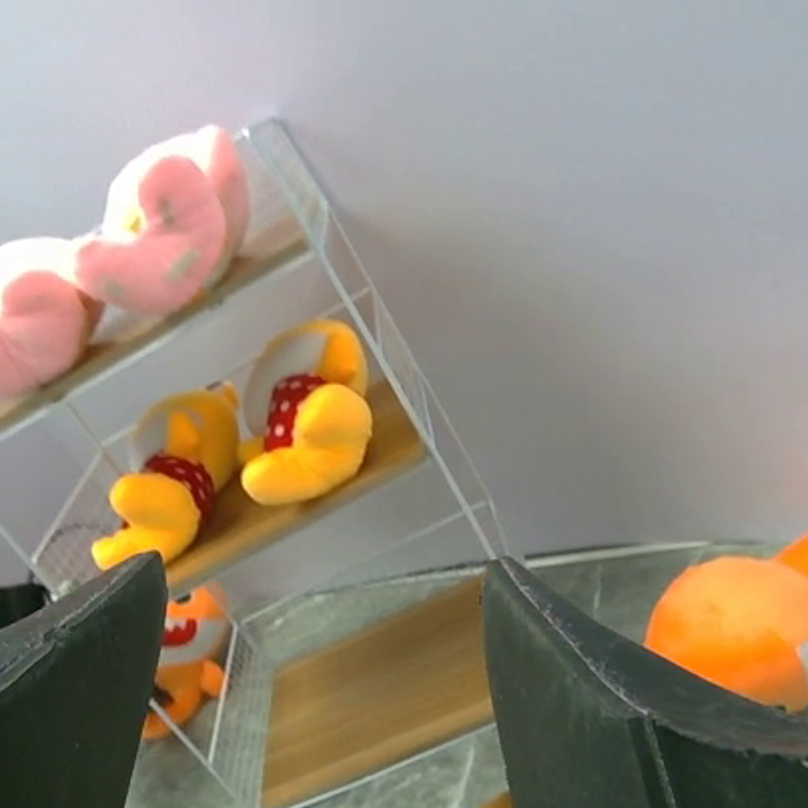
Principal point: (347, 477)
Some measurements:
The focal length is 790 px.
**Question:** vector from the fingertips to the yellow toy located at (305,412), camera axes (x right, y up, z backward), in meters?
**Answer:** [-0.020, 0.060, -0.360]

